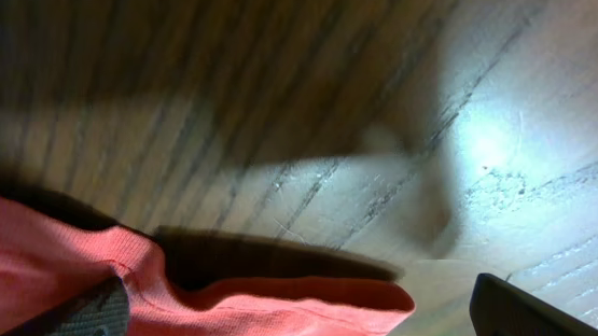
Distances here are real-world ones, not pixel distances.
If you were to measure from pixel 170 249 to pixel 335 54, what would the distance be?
0.063 metres

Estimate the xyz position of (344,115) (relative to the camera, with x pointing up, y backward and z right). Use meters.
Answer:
(0.010, -0.070, 0.009)

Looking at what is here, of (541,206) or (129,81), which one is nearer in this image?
(129,81)

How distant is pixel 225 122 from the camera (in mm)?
69

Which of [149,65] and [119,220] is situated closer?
[149,65]

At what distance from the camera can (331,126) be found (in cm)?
7.2

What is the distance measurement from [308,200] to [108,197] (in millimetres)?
45

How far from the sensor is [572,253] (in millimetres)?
108

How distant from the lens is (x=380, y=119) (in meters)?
0.072

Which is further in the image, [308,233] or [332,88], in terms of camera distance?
[308,233]

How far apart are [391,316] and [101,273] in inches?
3.16

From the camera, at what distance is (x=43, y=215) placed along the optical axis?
0.242 ft

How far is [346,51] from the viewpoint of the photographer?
6.3 cm

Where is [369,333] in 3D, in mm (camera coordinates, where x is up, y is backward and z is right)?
(-53, -109, 22)

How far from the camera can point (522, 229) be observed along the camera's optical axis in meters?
0.098

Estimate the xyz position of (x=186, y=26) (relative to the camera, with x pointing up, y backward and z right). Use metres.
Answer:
(0.023, -0.058, -0.018)

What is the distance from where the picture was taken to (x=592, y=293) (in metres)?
0.124

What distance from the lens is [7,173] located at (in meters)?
0.071

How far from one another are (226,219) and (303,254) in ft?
0.080

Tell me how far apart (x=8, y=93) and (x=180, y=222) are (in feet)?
0.136

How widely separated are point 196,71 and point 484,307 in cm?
8.9
